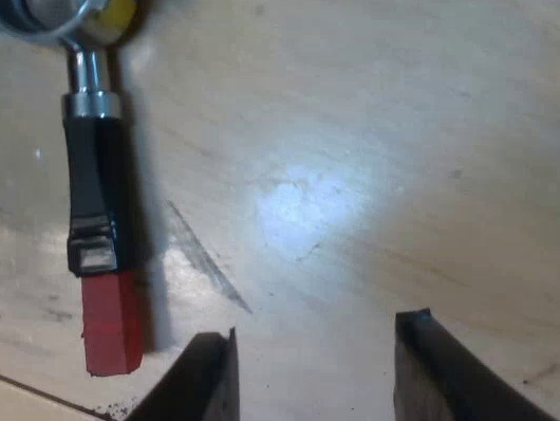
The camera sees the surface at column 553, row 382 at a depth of 0.279 m.
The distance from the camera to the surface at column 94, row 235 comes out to 0.292 m.
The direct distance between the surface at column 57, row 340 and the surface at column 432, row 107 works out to 0.214 m.
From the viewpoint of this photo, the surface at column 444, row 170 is 0.283 m away.
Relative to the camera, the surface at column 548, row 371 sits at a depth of 0.279 m.
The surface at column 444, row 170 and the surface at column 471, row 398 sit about 0.202 m from each other.
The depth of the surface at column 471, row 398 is 0.090 m.
